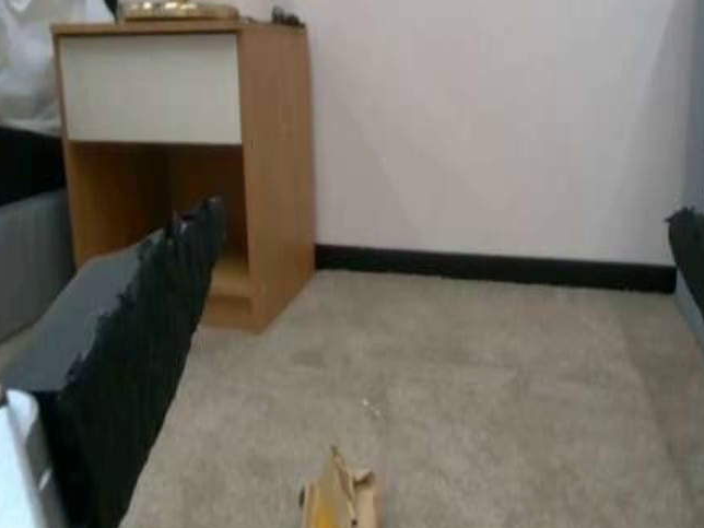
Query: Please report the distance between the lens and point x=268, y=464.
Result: 73.4 centimeters.
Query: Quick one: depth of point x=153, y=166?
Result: 131.8 centimeters.
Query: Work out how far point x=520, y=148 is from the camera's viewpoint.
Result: 115.2 centimeters.
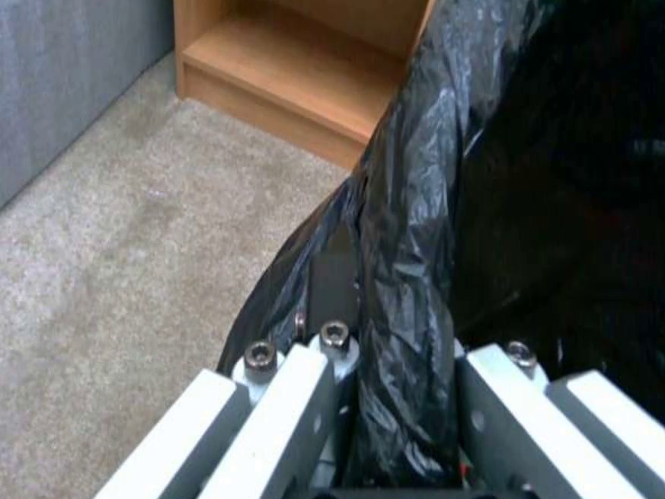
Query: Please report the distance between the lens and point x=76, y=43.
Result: 48.7 centimeters.
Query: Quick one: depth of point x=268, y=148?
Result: 64.5 centimeters.
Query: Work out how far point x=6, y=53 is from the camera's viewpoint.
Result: 39.4 centimeters.
